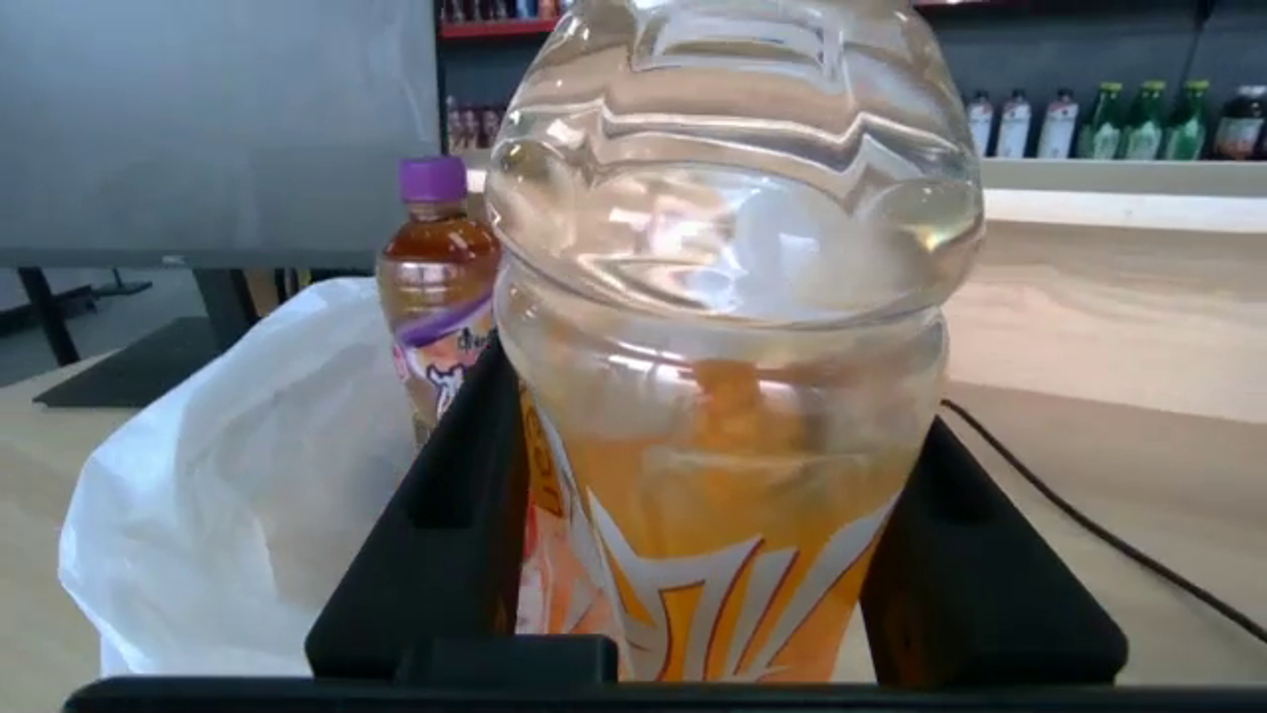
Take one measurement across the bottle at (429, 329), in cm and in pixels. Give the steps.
Physical size ≈ 13.8 cm
Opposite edges: (417, 434), (450, 156)
Size in the image = √((450 - 417)² + (434 - 156)²) = 280 px
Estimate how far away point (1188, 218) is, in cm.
36.0
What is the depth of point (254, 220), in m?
0.56
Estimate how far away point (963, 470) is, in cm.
9.0
